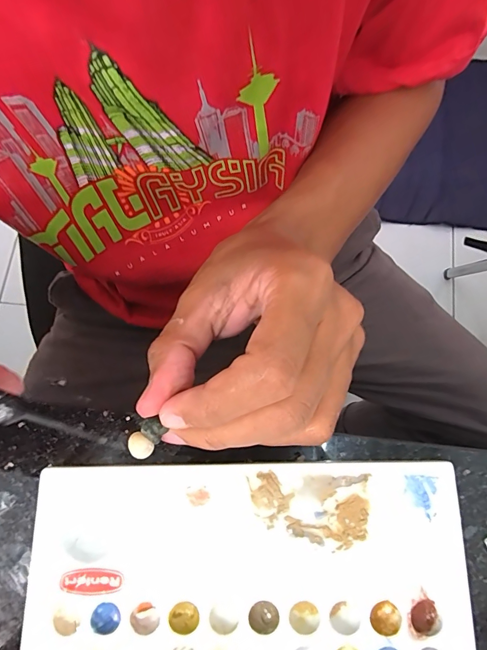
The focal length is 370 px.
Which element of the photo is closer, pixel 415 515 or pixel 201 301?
pixel 415 515

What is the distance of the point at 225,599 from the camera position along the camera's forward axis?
0.12 metres

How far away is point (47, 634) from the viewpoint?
121 mm

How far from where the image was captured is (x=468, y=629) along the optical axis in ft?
0.36

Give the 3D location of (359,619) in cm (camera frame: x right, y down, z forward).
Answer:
(4.0, 10.1, 11.5)

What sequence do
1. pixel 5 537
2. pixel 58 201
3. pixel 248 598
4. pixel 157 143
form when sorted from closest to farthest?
1. pixel 248 598
2. pixel 5 537
3. pixel 157 143
4. pixel 58 201

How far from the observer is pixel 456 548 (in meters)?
0.12

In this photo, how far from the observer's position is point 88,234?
0.963ft

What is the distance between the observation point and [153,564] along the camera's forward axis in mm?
126

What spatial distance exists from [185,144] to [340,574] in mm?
238

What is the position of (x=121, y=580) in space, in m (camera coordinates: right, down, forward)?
(-0.043, 0.091, 0.124)

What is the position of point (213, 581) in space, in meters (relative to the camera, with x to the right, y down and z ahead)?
(-0.010, 0.091, 0.123)

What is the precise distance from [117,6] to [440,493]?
0.23m

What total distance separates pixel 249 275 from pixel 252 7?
13.0 centimetres

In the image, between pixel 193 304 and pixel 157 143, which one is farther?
pixel 157 143

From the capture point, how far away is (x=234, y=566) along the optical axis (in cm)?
12.4

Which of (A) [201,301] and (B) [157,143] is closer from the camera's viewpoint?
(A) [201,301]

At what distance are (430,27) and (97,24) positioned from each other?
202 millimetres

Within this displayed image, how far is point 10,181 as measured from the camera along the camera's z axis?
0.812 feet

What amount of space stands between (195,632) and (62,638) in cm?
4.6

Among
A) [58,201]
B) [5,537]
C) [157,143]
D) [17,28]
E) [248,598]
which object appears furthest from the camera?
[58,201]

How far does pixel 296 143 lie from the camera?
26.4 centimetres

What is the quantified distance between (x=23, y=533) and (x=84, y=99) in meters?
0.21
